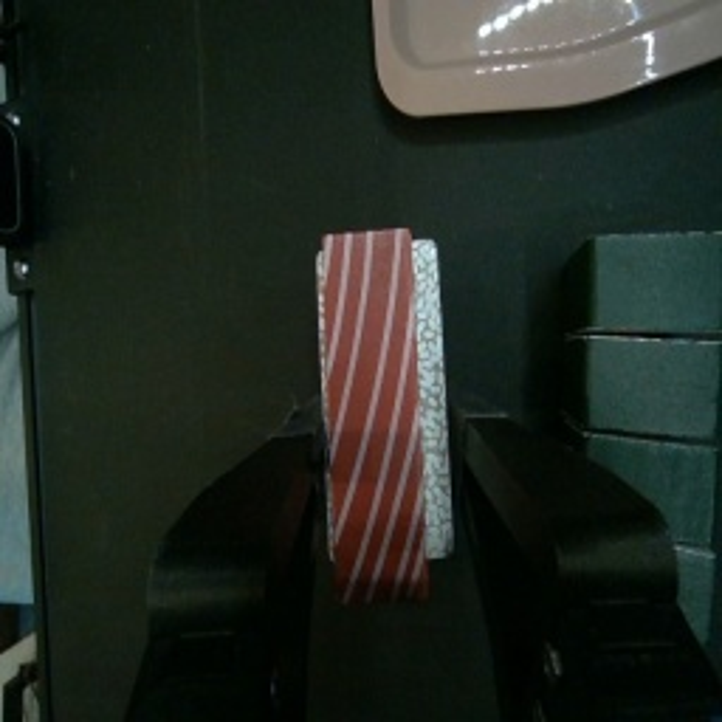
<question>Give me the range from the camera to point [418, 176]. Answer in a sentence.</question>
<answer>Point [418, 176] sits 22.6 cm from the camera.</answer>
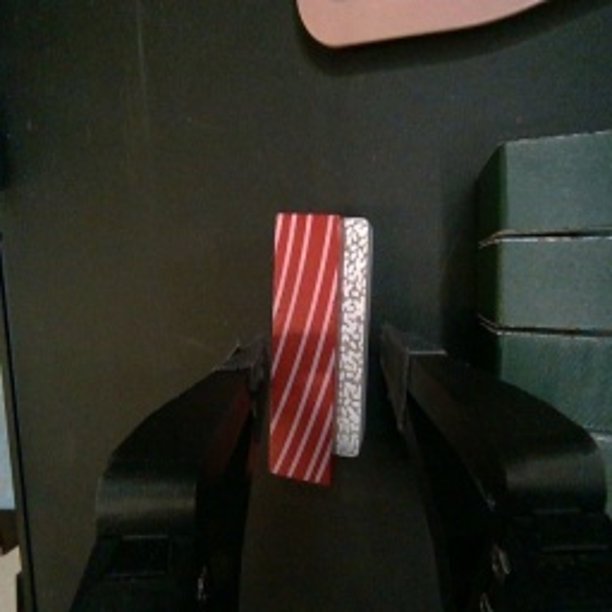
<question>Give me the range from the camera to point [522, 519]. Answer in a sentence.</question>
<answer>Point [522, 519] sits 7.1 cm from the camera.</answer>
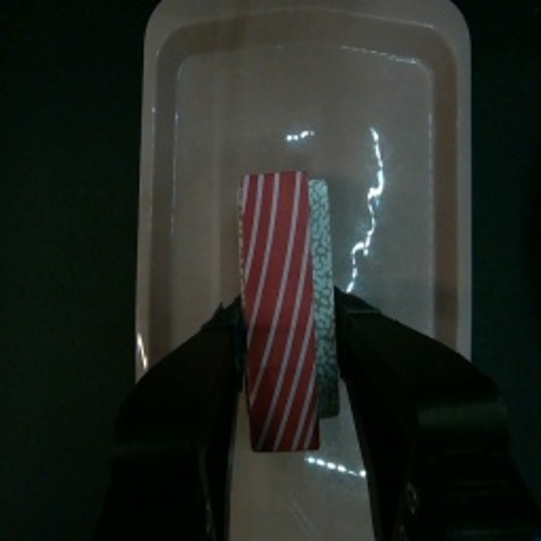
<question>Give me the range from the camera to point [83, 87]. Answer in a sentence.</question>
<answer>Point [83, 87] sits 17.7 cm from the camera.</answer>
